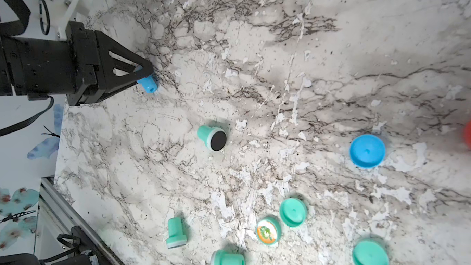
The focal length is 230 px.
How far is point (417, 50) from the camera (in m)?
0.18
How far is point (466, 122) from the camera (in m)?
0.16
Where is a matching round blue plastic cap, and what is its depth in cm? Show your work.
Location: (367, 150)
Edges: (367, 134), (367, 168)
Apparent size = 168 - 134 = 34 px
Actual size ≈ 2.7 cm
Distance = focal length * actual size / apparent size = 230 * 2.7 / 34 = 18.3 cm
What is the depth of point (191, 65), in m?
0.31
